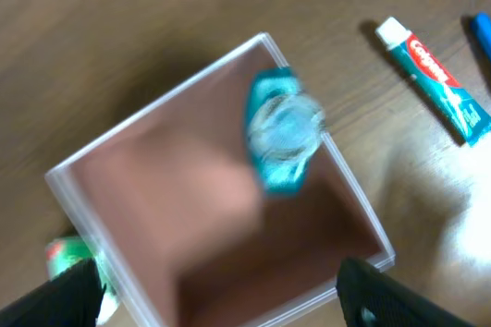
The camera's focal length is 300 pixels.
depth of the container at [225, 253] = 31.9 centimetres.
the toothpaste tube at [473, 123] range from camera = 27.9 centimetres.
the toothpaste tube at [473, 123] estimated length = 14.2 centimetres.
